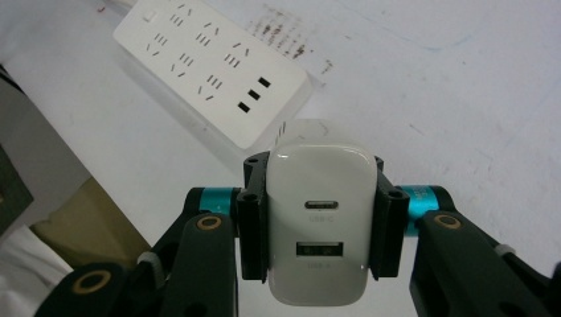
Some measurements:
Give me the range from the camera to the spot at pixel <146, 60>.
1) 20 cm 2) 29 cm

2

Depth order question: does the spot at pixel <315, 230> come after the spot at pixel <455, 101> going away from the camera?
1) No 2) Yes

1

Could you estimate how far the spot at pixel <299, 156> is from the camera?
1) 5 cm 2) 3 cm 3) 8 cm 4) 2 cm

3

Find the depth of the spot at pixel <49, 17>.
1) 21 cm 2) 39 cm 3) 11 cm 4) 6 cm

2

